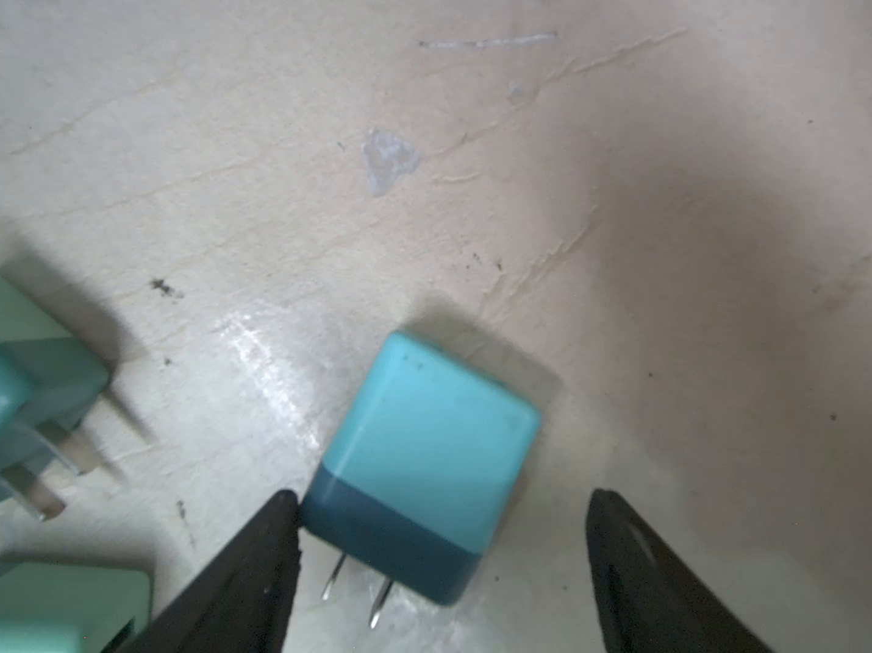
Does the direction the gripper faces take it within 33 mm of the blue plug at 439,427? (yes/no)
Yes.
